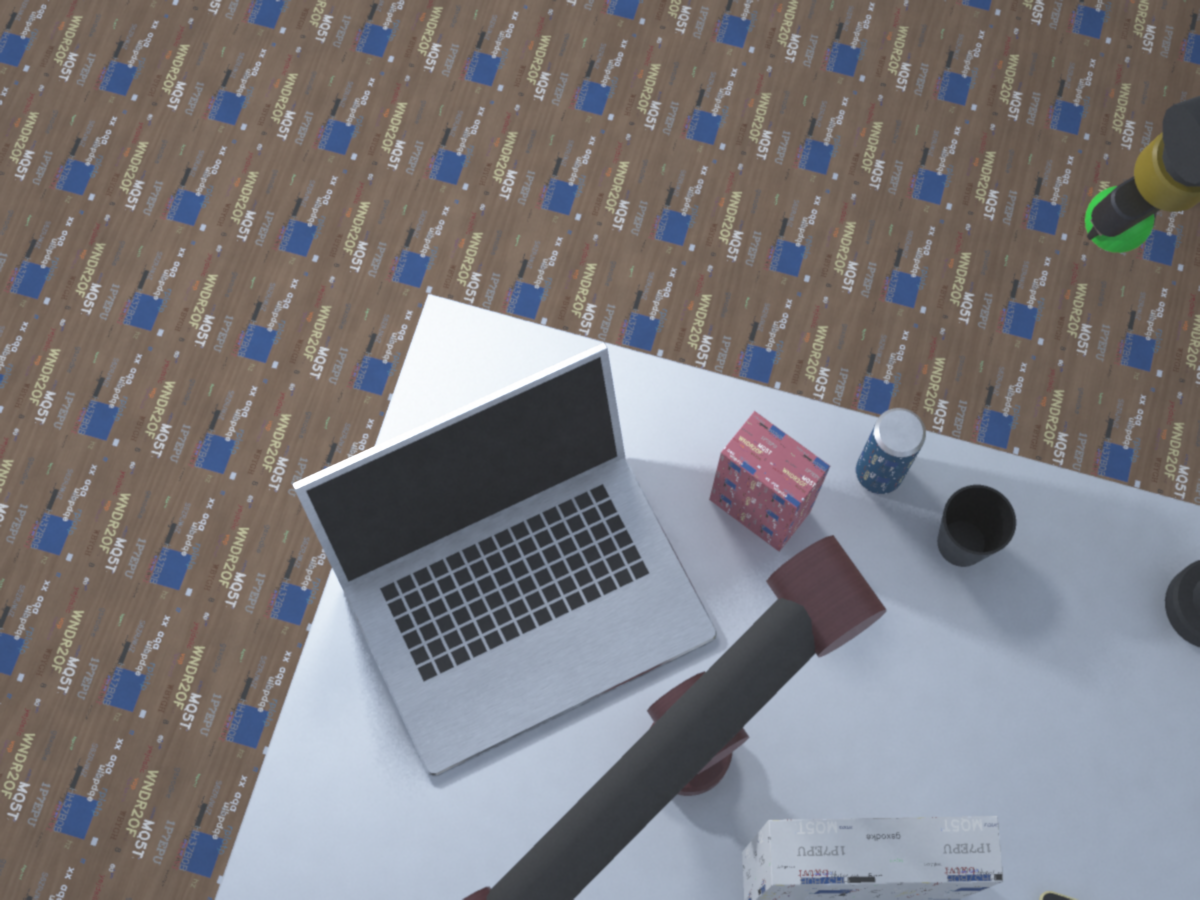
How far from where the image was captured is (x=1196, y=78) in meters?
2.847

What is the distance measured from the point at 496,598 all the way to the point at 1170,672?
2.342 feet

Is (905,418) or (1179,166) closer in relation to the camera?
(1179,166)

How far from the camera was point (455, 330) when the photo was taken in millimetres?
1966

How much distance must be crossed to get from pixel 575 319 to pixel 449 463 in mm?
958

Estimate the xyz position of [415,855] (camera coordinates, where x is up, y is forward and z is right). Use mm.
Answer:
(-410, 1778, -187)

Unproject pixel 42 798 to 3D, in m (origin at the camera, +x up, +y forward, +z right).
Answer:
(-0.484, 2.444, -0.775)

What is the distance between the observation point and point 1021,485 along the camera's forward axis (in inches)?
75.46

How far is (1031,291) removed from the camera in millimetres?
2719

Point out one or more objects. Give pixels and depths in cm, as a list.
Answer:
- laptop (506, 562): 186.7 cm
- can (890, 450): 178.7 cm

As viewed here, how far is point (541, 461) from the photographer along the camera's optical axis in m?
1.839

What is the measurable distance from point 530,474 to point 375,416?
834mm

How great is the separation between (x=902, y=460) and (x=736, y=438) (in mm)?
178

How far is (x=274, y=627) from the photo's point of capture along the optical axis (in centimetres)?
252.8

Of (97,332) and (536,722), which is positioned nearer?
(536,722)

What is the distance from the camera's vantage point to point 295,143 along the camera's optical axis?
9.133ft

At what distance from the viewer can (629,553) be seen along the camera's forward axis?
1872 millimetres

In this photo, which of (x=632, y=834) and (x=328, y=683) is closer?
(x=632, y=834)
